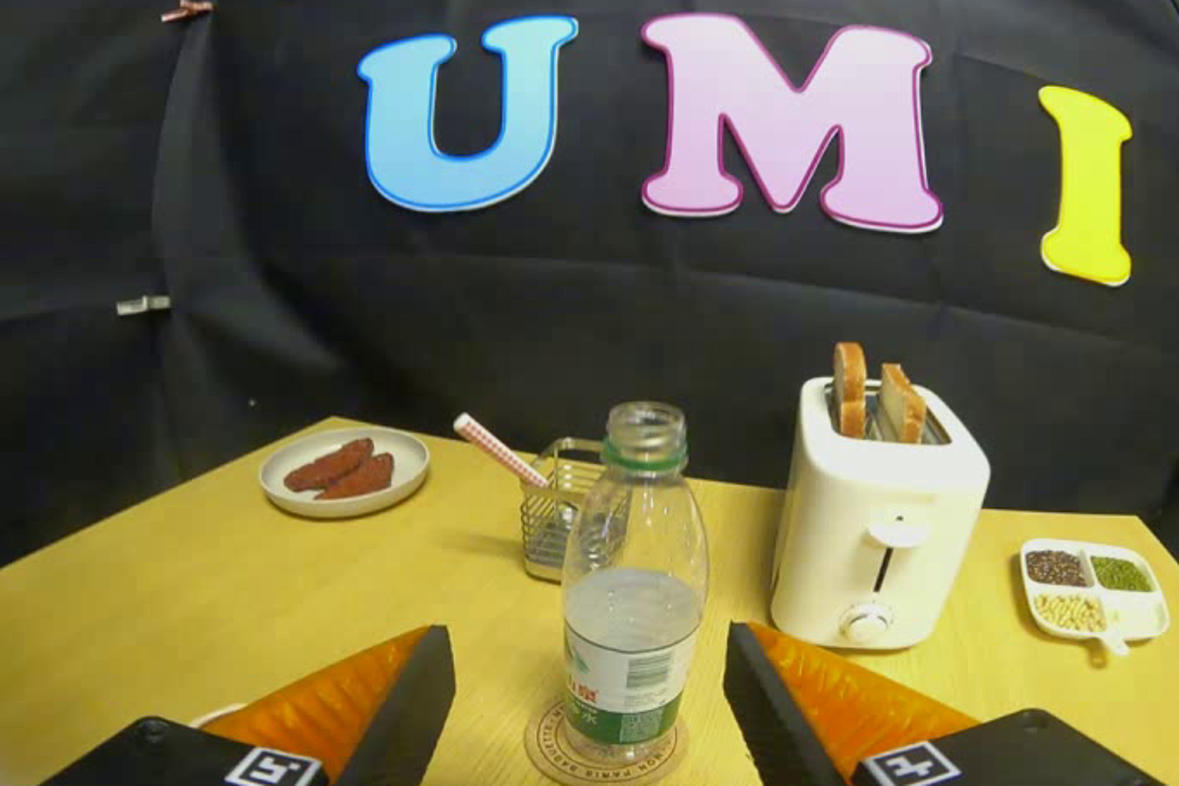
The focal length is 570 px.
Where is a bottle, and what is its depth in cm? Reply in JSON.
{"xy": [637, 553], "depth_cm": 19.0}
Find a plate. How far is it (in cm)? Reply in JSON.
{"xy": [392, 440], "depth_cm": 67.4}
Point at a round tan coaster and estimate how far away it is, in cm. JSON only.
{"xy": [568, 769], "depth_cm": 22.9}
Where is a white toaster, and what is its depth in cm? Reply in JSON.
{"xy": [883, 497], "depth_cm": 28.2}
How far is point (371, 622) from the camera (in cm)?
36.4
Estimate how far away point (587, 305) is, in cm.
66.6
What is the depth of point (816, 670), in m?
0.11
